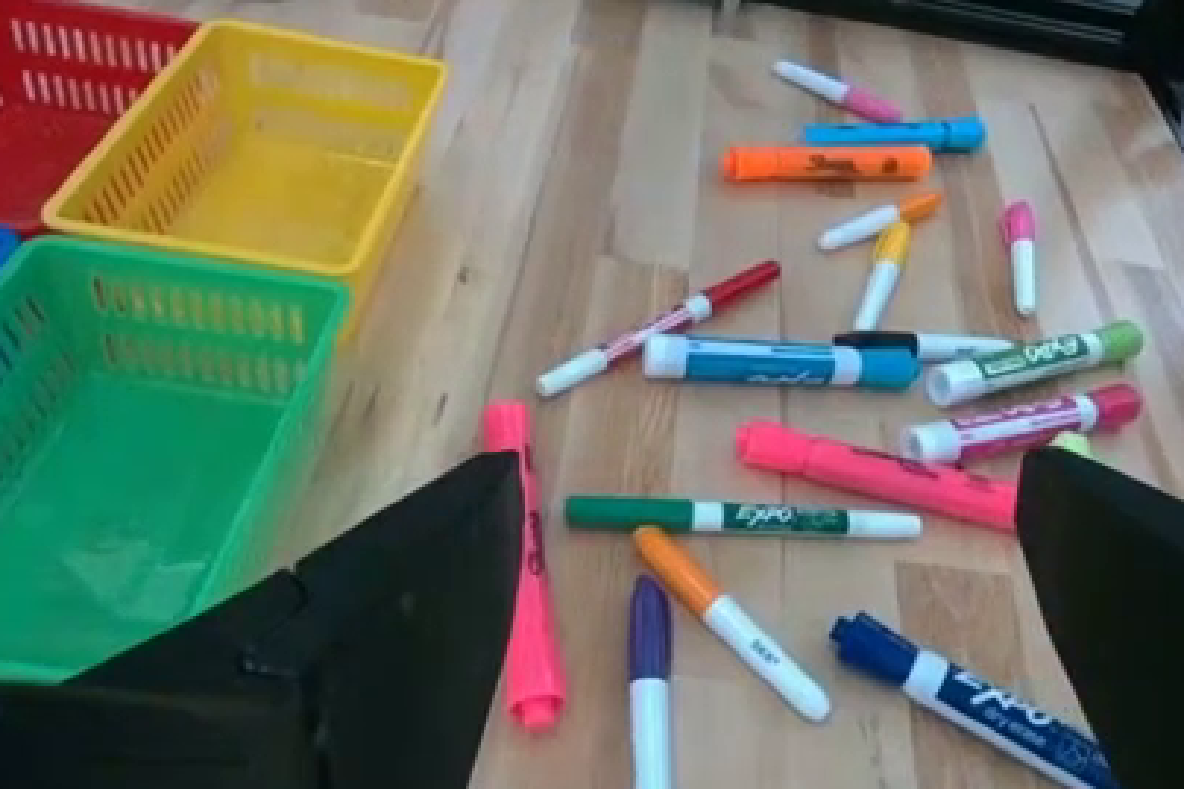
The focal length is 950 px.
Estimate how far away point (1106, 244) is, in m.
0.534
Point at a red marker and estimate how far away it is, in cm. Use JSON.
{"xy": [581, 368], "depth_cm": 39.3}
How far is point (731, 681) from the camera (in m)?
0.316
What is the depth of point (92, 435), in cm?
33.9
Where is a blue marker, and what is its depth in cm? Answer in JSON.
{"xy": [678, 356], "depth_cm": 39.8}
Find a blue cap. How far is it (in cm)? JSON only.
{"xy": [874, 649], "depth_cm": 31.9}
